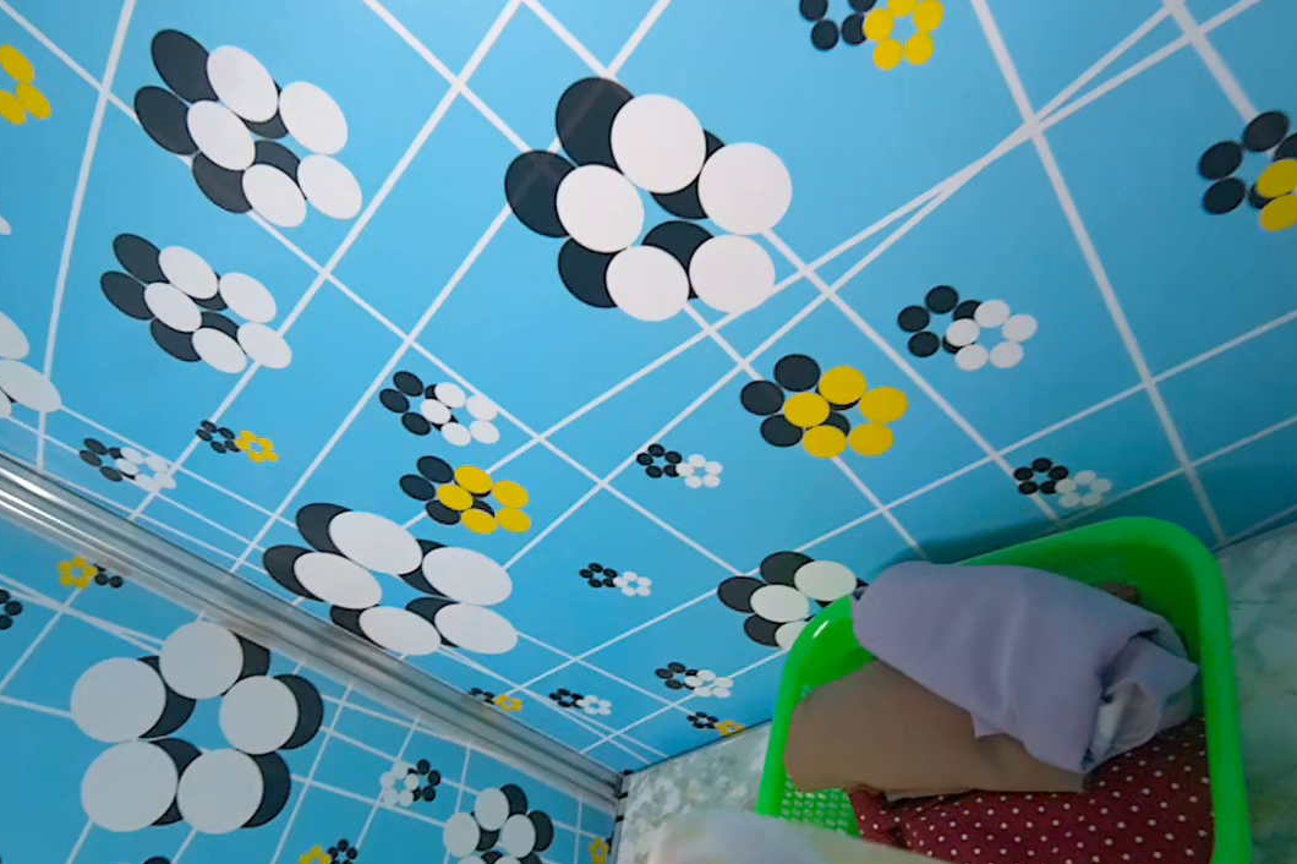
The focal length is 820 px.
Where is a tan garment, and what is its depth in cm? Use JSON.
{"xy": [881, 734], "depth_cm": 62.0}
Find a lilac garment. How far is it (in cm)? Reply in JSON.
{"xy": [1068, 668], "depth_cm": 49.1}
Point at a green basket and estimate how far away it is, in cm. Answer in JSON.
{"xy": [1126, 551], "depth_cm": 56.4}
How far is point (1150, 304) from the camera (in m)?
0.503
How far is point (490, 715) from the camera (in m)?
1.014
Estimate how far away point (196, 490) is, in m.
0.777
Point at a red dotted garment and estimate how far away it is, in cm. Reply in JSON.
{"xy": [1117, 842], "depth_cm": 49.5}
